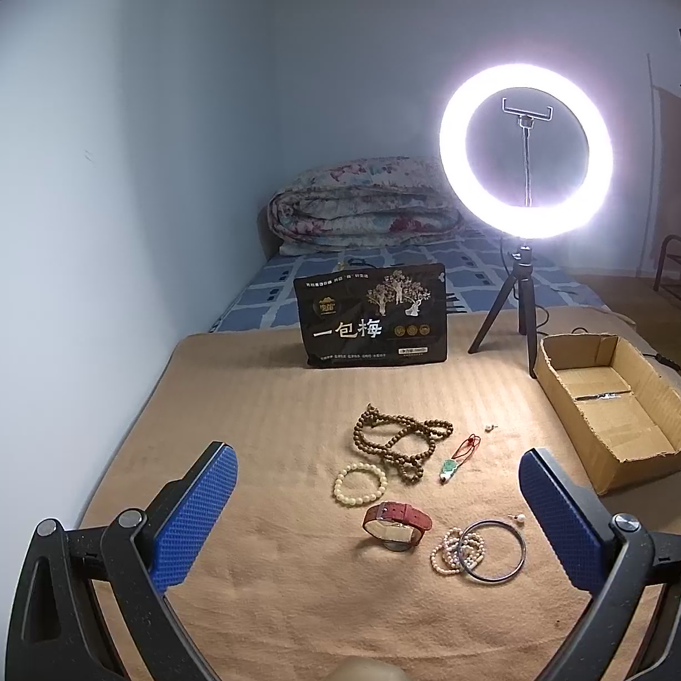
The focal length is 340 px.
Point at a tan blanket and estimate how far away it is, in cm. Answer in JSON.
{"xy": [288, 590], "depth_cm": 26.0}
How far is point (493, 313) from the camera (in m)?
0.550
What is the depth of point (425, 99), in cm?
130.3
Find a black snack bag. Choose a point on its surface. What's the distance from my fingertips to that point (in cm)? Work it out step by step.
Where the fingertips would meet: at (373, 439), depth ≈ 13.1 cm
Black snack bag: at (359, 317), depth ≈ 55.2 cm
Ahead = object depth - fingertip depth = 55.2 - 13.1 = 42.1 cm
Right of the fingertips ≈ -2.3 cm
Down from the fingertips ≈ -8.8 cm
Straight-line distance = √(ahead² + right² + down²) = √(42.1² + (-2.3)² + (-8.8)²) = 43.1 cm
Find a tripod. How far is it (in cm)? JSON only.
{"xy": [522, 269], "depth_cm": 48.9}
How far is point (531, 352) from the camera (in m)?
0.514
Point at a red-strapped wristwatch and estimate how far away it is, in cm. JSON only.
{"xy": [399, 524], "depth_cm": 29.0}
